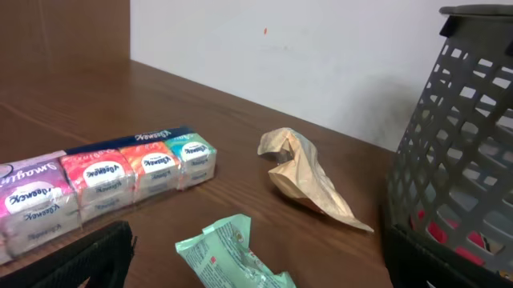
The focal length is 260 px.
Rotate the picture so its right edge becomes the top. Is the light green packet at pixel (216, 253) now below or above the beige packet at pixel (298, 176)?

Below.

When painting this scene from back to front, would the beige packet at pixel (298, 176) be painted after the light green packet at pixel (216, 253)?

No.

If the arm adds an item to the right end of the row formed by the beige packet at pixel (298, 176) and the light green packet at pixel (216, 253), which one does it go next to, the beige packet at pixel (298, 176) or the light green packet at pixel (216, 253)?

The beige packet.

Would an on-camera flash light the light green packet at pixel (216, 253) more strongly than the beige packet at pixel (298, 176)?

Yes.

